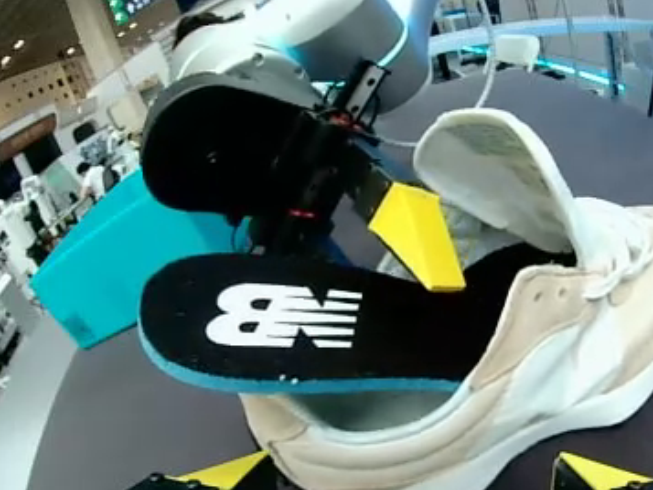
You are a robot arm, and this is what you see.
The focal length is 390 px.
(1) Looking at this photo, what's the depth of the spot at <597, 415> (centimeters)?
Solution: Close to 14.3 cm.
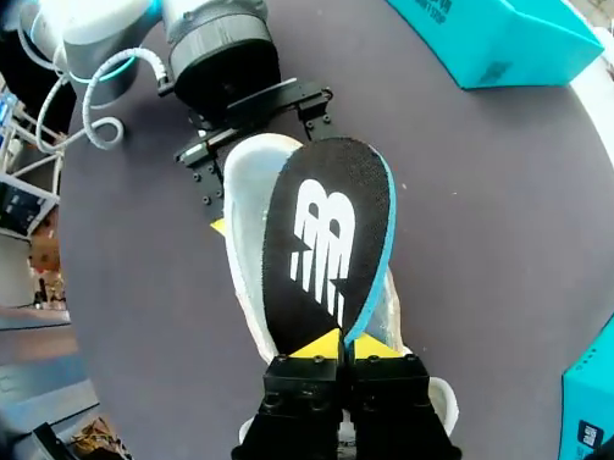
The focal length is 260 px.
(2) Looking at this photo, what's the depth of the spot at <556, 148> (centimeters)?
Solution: Close to 22.0 cm.
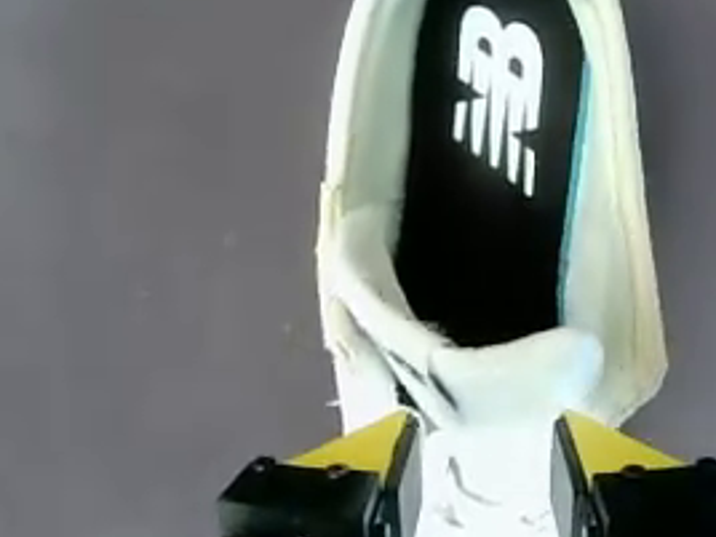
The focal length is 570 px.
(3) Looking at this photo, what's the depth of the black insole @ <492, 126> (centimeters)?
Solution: Close to 17.0 cm.
